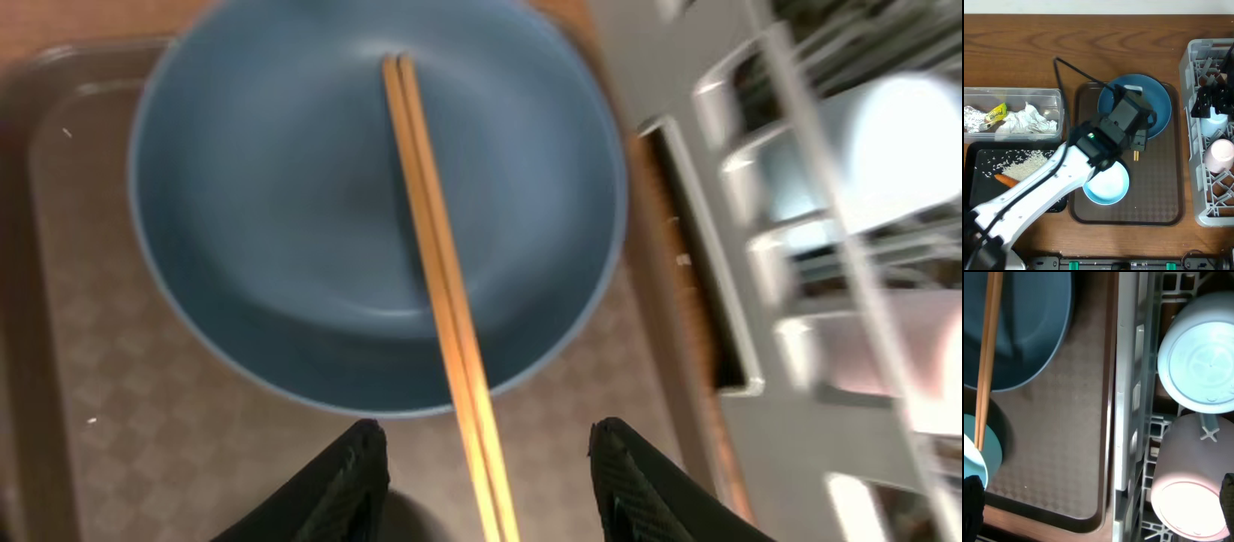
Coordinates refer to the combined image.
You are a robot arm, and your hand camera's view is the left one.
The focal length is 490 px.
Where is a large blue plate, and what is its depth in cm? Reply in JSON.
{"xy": [271, 227], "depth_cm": 23.1}
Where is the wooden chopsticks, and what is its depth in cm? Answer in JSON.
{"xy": [437, 257], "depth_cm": 20.9}
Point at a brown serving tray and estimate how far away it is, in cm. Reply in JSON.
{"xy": [76, 437], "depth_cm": 20.2}
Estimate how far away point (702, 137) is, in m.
0.237
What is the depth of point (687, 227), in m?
0.275
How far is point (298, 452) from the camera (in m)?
0.220
